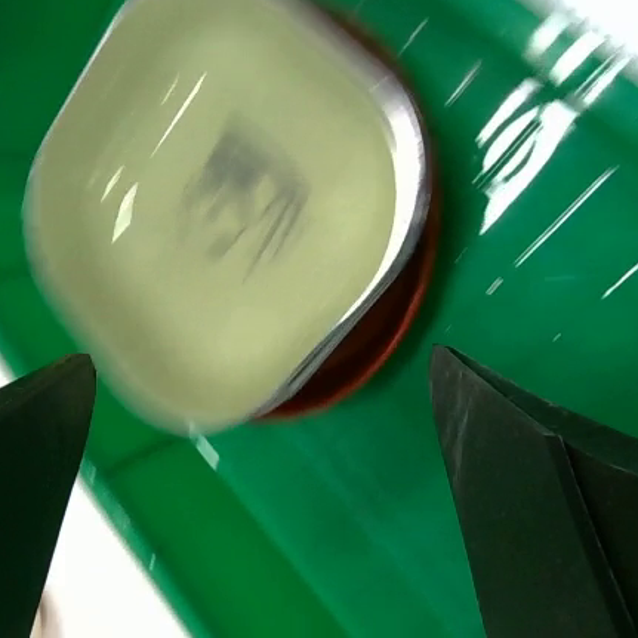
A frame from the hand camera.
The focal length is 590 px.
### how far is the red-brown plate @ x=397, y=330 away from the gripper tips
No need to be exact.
Around 77 millimetres

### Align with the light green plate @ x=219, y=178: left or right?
Left

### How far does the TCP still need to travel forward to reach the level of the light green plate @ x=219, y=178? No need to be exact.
Around 102 millimetres

